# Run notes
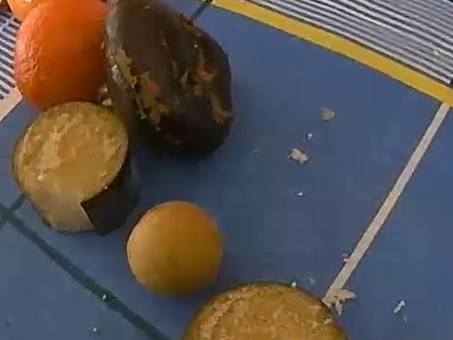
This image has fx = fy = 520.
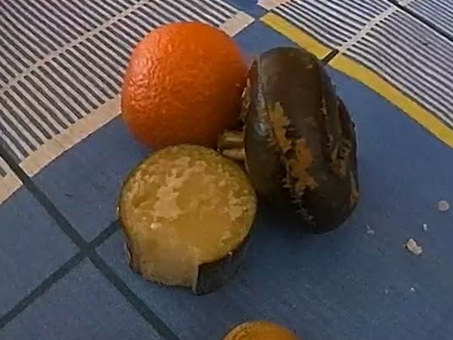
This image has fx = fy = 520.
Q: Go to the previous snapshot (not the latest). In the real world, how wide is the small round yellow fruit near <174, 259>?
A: 2.4 centimetres
